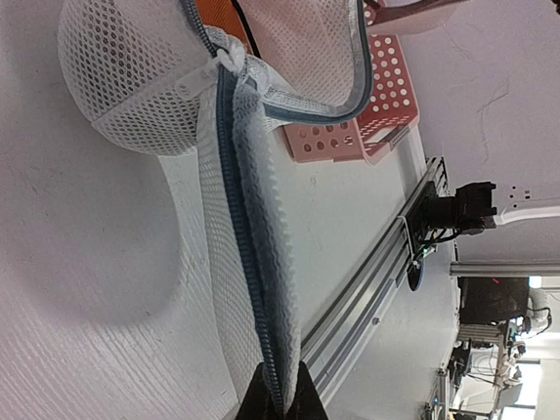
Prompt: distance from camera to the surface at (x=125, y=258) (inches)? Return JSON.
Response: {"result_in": 7.9}

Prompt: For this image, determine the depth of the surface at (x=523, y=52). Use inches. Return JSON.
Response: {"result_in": 19.9}

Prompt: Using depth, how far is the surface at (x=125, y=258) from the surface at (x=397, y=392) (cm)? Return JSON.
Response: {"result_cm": 55.5}

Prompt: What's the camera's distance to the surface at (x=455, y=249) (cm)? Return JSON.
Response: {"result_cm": 80.2}

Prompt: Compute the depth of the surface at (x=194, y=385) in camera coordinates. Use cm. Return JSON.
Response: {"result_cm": 23.3}

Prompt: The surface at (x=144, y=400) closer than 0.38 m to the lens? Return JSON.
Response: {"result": true}

